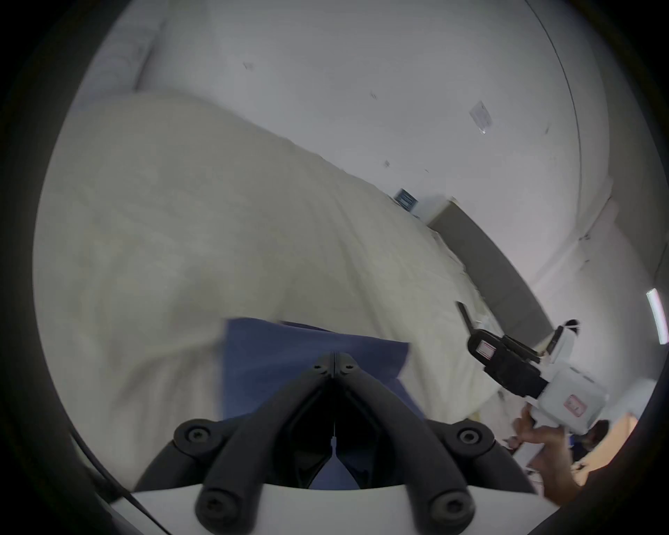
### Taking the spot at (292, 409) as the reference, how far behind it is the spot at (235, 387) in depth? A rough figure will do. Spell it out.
seventy-seven millimetres

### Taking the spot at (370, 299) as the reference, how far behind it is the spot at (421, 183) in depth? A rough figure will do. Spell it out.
nine hundred seventeen millimetres

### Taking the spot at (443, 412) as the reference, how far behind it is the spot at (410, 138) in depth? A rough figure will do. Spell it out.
seven hundred forty-five millimetres

